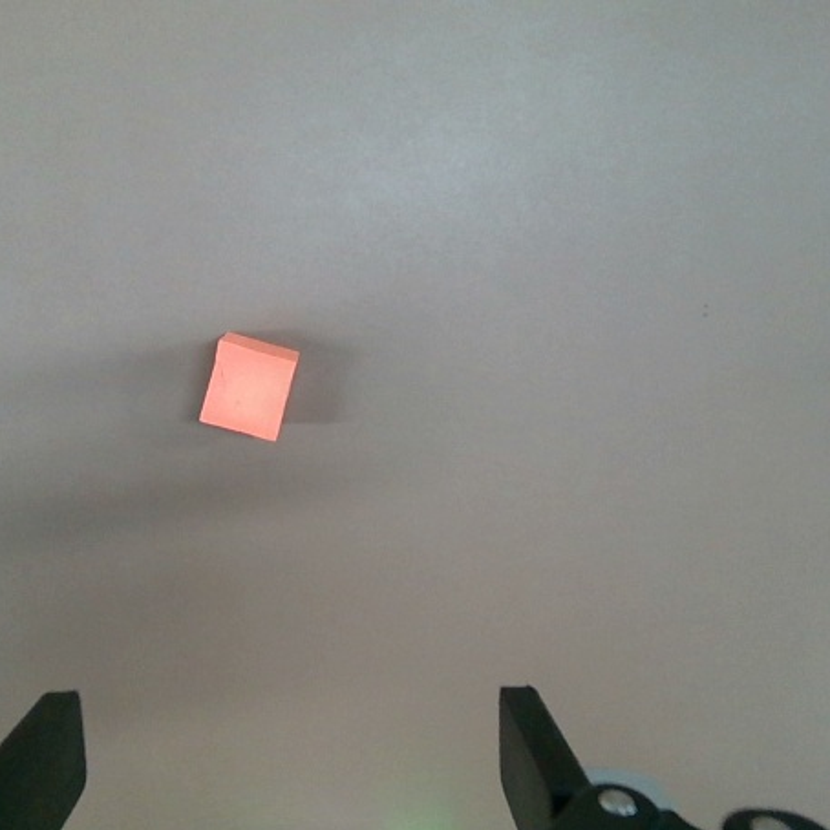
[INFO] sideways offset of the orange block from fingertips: Left 5.0 centimeters.
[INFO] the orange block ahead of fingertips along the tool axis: 36.4 centimeters.
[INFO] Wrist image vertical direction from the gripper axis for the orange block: Up.
